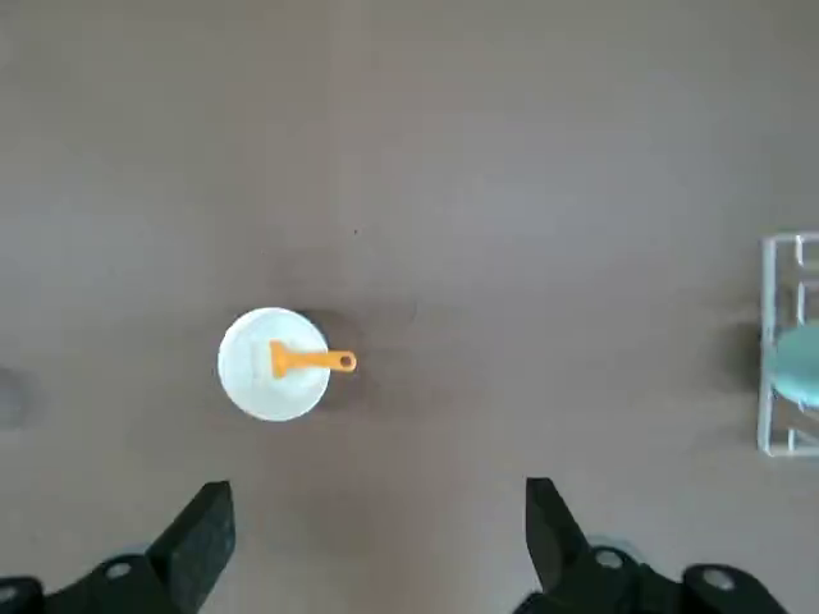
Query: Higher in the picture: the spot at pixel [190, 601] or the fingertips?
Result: the fingertips
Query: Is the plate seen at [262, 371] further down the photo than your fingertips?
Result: no
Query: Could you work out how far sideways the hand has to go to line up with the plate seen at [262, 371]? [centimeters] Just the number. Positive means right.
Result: -15.8
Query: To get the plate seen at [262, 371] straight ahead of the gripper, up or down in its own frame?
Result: down
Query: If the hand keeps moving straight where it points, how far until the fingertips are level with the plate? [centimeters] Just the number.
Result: 39.1
